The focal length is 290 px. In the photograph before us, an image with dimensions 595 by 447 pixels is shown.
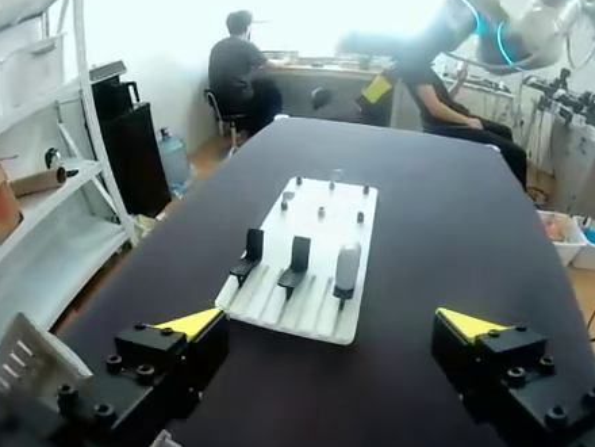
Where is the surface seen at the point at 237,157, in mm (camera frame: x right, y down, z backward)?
(-138, -146, -622)

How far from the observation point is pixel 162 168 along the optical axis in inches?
65.79

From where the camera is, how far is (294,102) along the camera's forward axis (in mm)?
2271

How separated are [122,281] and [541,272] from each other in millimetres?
600

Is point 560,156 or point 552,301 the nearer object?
point 552,301

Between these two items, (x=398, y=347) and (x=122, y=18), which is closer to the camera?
(x=398, y=347)

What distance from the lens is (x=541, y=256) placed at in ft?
1.064

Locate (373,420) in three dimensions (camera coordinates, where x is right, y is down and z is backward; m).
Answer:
(0.060, 0.173, -0.198)

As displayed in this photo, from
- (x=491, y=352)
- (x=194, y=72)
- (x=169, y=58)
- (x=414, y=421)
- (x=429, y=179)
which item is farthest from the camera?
(x=194, y=72)

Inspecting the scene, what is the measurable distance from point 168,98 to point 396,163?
2090 mm

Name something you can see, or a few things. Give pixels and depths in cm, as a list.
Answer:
- case [346, 267]: 28.0 cm

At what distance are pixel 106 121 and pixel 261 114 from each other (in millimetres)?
1267

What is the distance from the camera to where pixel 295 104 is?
2.284 meters

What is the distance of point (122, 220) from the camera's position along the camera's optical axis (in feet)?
4.398

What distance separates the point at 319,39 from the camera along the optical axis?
2.138m

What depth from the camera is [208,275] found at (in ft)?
1.138

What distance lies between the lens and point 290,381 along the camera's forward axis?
0.236 meters

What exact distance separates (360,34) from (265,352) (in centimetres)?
241.1
